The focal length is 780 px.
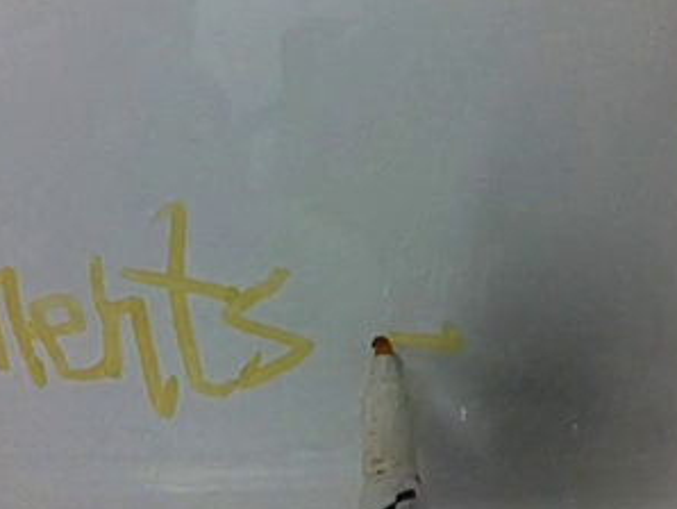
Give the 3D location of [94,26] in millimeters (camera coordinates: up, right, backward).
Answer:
(37, -41, -122)

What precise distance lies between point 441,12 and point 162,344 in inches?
3.22

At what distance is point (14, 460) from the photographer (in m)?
0.17

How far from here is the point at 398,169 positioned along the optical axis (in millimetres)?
129

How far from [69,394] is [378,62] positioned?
9.6 centimetres

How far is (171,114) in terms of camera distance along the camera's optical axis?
0.419ft

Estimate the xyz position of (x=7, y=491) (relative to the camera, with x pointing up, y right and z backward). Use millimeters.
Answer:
(-59, -83, -178)

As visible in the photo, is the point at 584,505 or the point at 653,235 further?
the point at 584,505

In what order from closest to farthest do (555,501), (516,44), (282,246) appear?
(516,44)
(282,246)
(555,501)

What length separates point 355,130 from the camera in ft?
0.41

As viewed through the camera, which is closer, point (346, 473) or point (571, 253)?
point (571, 253)

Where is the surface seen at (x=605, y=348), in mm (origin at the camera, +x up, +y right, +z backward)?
(-18, 50, -142)

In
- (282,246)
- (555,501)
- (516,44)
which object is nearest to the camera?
(516,44)

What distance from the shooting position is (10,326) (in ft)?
0.50

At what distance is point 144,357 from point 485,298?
0.07 m

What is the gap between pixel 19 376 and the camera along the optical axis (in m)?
0.16

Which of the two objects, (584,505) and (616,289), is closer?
(616,289)

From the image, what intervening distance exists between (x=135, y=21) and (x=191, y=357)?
2.57 inches

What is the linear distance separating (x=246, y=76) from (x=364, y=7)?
0.02m

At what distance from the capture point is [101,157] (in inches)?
5.23

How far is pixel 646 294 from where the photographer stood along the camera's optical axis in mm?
135

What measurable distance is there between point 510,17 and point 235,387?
87 millimetres

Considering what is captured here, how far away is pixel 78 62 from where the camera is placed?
0.410ft
